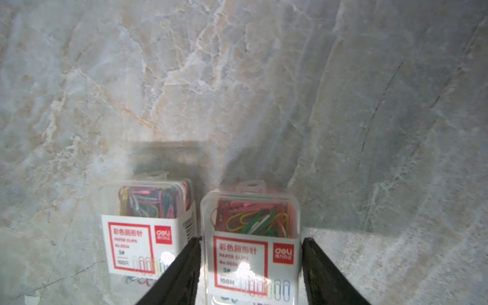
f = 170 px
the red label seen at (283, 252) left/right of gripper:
Right
